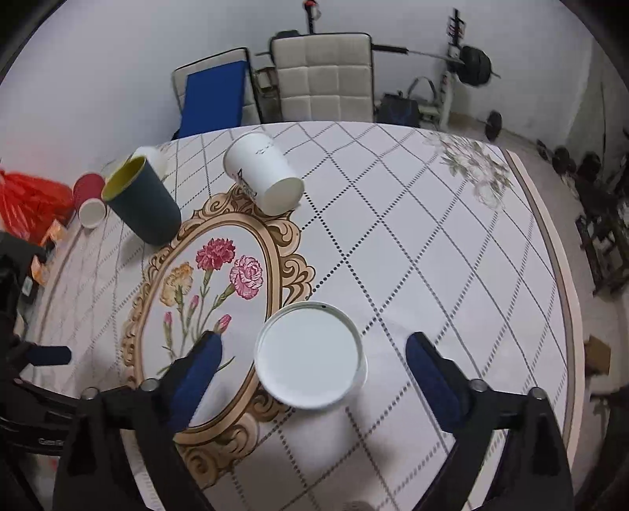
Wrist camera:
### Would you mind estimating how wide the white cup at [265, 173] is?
5 cm

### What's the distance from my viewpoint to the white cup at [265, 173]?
18 cm

